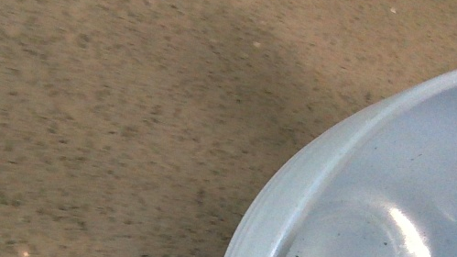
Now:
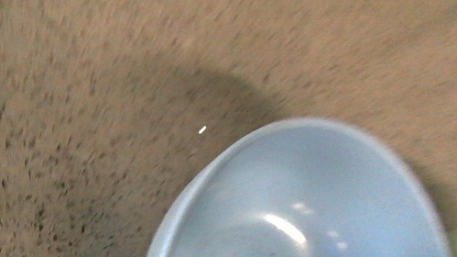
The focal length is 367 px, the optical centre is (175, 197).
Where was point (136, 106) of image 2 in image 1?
[269, 114]
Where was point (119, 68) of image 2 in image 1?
[256, 82]
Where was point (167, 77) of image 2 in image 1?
[291, 91]
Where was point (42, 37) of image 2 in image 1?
[202, 56]
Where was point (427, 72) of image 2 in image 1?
out of view
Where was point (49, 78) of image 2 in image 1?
[207, 89]
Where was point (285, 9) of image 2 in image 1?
[383, 35]
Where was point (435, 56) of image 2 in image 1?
out of view
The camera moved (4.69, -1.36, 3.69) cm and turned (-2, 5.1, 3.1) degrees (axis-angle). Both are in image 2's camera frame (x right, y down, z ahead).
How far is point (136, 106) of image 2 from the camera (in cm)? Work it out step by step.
Same point in image 1: (269, 114)
Lens distortion: small
With the camera's turn undone = (269, 114) rotated by (2, -5.1, -3.1) degrees = (231, 98)
Shift in x = 231 − 136 = 95 px
Pixels from centre = 231 − 175 = 56 px
Depth = (focal length × move right − pixels from centre × move ahead) ÷ shift = (367 × 4.69 − 56 × 3.69) ÷ 95 = (1721.23 − 206.64) ÷ 95 = 1514.59 ÷ 95 = 15.9 cm
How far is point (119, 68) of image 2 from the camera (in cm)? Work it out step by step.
Same point in image 1: (256, 82)
Lens distortion: small
With the camera's turn undone = (256, 82) rotated by (2, -5.1, -3.1) degrees = (216, 66)
Shift in x = 216 − 119 = 97 px
Pixels from centre = 216 − 175 = 41 px
Depth = (focal length × move right − pixels from centre × move ahead) ÷ shift = (367 × 4.69 − 41 × 3.69) ÷ 97 = (1721.23 − 151.29) ÷ 97 = 1569.94 ÷ 97 = 16.2 cm
